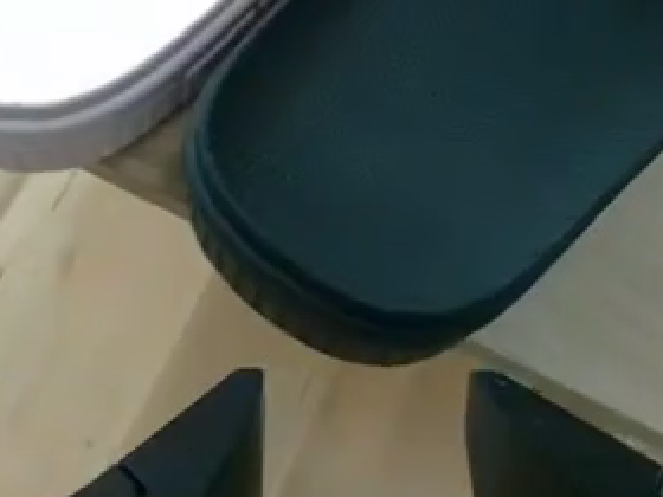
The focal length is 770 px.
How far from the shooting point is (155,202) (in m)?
0.174

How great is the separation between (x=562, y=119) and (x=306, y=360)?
0.182 meters

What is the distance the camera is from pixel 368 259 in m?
0.141

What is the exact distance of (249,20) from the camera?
0.530 ft

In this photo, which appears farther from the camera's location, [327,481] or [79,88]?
[327,481]

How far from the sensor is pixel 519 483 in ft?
0.278

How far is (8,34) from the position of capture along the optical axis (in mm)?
141

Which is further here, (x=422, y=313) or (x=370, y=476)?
(x=370, y=476)

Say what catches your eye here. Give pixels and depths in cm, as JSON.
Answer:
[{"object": "shelved black slide", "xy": [543, 105], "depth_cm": 15.6}]

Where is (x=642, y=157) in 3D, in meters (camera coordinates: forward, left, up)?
(0.155, -0.062, 0.018)

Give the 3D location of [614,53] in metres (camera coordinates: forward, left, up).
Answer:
(0.161, -0.058, 0.040)

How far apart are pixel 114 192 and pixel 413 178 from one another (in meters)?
0.205

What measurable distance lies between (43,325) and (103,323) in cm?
2.3

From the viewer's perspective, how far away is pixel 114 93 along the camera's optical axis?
148 mm

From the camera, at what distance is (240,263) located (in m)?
0.142

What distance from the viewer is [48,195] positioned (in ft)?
1.044

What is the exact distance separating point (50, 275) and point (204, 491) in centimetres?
26.1

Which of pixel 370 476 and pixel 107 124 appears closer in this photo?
pixel 107 124
